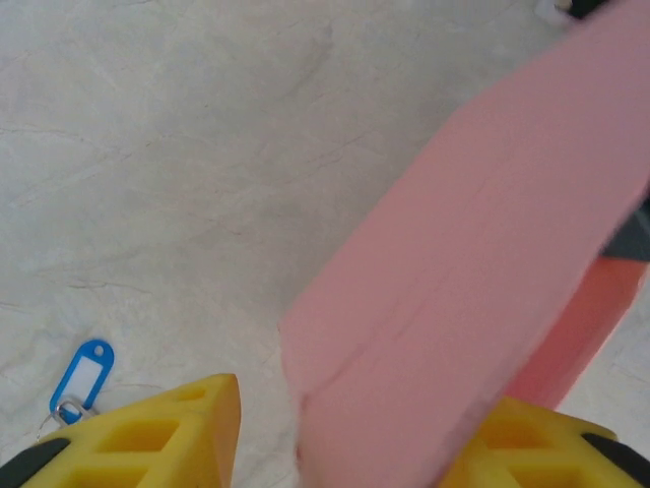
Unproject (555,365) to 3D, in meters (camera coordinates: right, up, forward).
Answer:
(0.128, -0.065, 0.215)

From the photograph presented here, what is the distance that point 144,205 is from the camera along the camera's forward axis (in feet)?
0.80

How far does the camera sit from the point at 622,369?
0.713 feet

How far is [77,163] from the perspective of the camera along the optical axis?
25.2 cm

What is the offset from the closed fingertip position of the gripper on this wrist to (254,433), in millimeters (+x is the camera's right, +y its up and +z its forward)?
(-37, -69, 127)

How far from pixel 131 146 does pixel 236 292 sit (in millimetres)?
116

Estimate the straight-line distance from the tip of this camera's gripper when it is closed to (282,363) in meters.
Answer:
0.14

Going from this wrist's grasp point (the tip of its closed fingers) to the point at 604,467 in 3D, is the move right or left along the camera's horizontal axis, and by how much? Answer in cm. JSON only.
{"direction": "right", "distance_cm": 3.9}

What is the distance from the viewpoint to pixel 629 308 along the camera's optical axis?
0.731ft

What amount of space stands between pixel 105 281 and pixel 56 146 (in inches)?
3.76

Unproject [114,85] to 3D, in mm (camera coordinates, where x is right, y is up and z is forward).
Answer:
(-135, 105, 260)

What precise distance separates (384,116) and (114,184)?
174 mm

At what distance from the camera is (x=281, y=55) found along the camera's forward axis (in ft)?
0.85

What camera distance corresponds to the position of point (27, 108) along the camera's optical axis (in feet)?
0.85

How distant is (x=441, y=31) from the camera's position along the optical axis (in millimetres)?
257

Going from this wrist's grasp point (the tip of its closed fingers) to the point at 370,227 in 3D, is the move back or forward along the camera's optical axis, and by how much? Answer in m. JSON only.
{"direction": "forward", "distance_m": 0.136}

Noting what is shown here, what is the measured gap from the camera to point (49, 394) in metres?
0.23

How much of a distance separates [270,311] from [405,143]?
130mm

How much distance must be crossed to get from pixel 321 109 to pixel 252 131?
0.05 metres

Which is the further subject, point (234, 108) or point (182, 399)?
point (234, 108)

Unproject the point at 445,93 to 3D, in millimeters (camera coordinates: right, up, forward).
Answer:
(79, 96, 250)

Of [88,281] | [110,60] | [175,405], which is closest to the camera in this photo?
[175,405]

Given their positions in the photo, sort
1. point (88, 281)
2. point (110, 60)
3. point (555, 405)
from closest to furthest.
point (555, 405), point (88, 281), point (110, 60)

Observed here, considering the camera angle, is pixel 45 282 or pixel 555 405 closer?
pixel 555 405

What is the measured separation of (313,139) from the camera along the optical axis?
24.8cm

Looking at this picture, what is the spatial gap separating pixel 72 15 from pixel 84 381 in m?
0.24

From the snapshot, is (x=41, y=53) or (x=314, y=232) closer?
(x=314, y=232)
